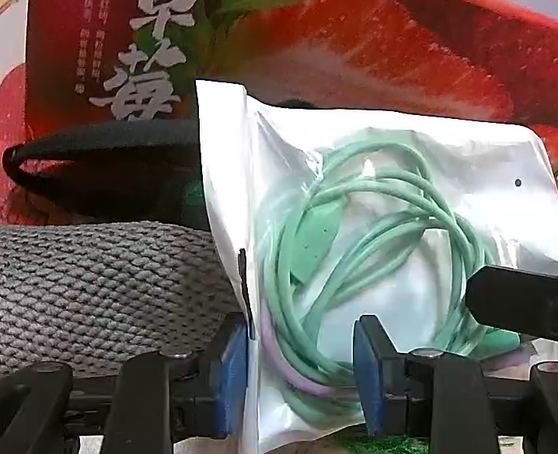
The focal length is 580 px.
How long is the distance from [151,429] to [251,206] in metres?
0.075

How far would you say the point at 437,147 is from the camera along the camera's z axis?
0.157 meters

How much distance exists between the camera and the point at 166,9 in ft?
0.699

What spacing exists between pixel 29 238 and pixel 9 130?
108mm

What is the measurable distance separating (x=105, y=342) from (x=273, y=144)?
0.076 metres

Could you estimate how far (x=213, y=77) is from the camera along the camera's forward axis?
238 mm

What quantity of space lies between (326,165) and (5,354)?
0.105m

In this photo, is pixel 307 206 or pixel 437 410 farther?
pixel 307 206

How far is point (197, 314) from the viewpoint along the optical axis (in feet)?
0.586

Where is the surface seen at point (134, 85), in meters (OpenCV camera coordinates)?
(-0.062, -0.060, 0.237)

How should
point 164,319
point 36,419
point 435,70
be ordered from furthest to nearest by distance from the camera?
1. point 435,70
2. point 164,319
3. point 36,419

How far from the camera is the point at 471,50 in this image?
0.775 ft

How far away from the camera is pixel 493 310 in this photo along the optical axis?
0.516 ft

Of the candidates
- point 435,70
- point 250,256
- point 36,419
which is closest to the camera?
point 36,419

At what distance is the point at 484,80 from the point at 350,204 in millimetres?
136

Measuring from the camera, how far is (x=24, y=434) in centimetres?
7.2

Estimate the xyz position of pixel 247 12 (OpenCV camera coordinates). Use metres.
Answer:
(-0.013, -0.084, 0.217)

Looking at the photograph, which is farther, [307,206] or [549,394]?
[307,206]

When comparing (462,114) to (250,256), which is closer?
(250,256)

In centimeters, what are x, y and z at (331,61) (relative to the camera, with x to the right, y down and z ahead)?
(2.2, -6.9, 23.7)

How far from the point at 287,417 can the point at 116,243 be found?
0.078 meters

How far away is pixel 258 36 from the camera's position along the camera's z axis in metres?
0.226

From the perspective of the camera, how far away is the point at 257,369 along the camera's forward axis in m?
0.137
